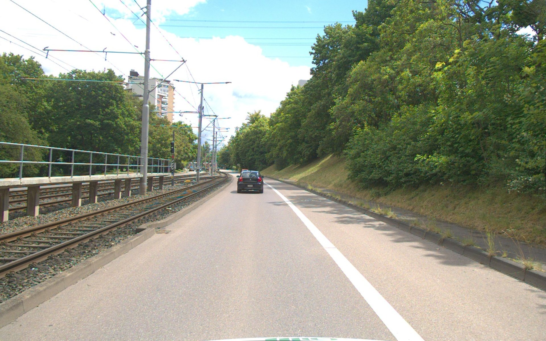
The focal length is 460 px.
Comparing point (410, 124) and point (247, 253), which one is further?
point (410, 124)

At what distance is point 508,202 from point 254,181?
18.9m

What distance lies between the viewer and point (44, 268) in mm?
7229

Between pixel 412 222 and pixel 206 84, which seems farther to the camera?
pixel 206 84

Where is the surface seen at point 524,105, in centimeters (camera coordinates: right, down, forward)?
(654, -156, 1217)

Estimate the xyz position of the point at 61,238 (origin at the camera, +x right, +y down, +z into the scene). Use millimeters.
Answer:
(-4813, 1511, 10255)

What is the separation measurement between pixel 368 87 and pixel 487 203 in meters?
16.8

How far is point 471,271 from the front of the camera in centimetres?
710

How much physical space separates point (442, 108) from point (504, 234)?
22.6 ft

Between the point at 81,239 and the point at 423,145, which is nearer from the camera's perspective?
the point at 81,239

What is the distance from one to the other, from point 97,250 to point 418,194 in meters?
12.7

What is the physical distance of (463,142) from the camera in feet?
46.5

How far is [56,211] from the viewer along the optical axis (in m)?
15.5

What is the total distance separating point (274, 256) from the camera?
8264 millimetres

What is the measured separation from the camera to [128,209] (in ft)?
55.3

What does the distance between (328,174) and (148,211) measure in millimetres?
27216

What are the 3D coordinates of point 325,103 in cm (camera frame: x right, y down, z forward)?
(516, -658, 4951)

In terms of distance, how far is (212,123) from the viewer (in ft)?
172

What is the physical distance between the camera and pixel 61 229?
38.0 ft

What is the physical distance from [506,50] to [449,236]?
744 centimetres

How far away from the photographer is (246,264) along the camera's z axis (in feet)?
24.8

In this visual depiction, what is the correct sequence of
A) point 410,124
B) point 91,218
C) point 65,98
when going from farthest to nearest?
point 65,98 → point 410,124 → point 91,218

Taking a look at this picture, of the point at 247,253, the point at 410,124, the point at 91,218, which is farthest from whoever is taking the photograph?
the point at 410,124
